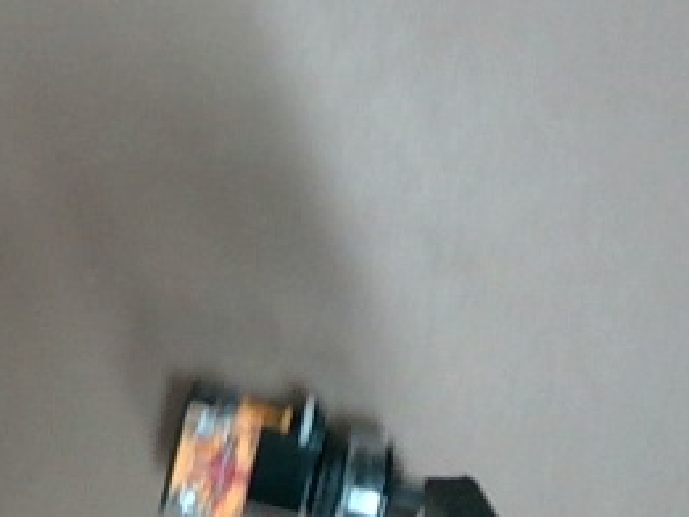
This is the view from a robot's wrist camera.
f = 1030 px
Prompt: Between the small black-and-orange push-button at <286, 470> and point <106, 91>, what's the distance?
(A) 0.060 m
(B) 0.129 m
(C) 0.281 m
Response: (B) 0.129 m

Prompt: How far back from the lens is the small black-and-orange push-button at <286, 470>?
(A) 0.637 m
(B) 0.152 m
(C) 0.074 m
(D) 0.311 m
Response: (D) 0.311 m

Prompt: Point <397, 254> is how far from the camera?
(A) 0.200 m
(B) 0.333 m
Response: (B) 0.333 m

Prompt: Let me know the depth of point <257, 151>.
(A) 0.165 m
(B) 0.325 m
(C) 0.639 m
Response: (B) 0.325 m

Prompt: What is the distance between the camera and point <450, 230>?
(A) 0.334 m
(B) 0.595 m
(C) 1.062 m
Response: (A) 0.334 m

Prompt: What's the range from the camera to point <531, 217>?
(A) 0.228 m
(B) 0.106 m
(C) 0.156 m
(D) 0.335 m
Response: (D) 0.335 m

